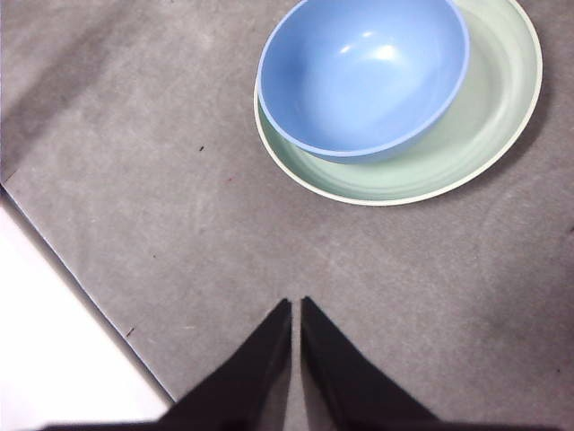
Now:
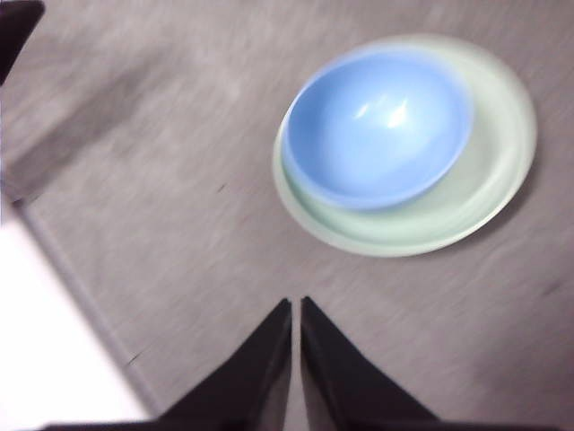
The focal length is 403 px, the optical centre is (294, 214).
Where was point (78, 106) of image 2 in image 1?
[42, 72]
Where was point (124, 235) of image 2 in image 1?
[104, 208]
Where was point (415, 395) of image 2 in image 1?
[425, 351]
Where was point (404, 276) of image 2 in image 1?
[407, 226]
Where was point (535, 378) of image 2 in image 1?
[555, 324]
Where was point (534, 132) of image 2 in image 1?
[543, 53]
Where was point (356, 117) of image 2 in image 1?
[339, 53]
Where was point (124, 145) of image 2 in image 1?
[94, 110]
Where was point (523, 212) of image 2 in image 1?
[535, 144]
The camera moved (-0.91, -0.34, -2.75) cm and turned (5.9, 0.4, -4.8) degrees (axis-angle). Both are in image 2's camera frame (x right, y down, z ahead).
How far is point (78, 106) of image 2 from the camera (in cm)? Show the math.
Match in image 1: (42, 72)
Lens distortion: small
Corrected for the turn = (42, 72) rotated by (-5.9, -0.4, 4.8) degrees = (57, 97)
Shift in x = 57 - 78 = -21 px
Pixels from centre = 57 - 294 = -237 px
Depth = (focal length × move right - pixels from centre × move ahead) / shift = (403 × (-0.91) - (-237) × (-2.75)) / (-21) = (-366.73 - 651.75) / (-21) = -1018.48 / (-21) = 48.5 cm
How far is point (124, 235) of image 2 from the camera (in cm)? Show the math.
Match in image 1: (104, 208)
Lens distortion: small
Corrected for the turn = (104, 208) rotated by (-5.9, -0.4, 4.8) degrees = (100, 233)
Shift in x = 100 - 124 = -24 px
Pixels from centre = 100 - 294 = -194 px
Depth = (focal length × move right - pixels from centre × move ahead) / shift = (403 × (-0.91) - (-194) × (-2.75)) / (-24) = (-366.73 - 533.5) / (-24) = -900.23 / (-24) = 37.5 cm
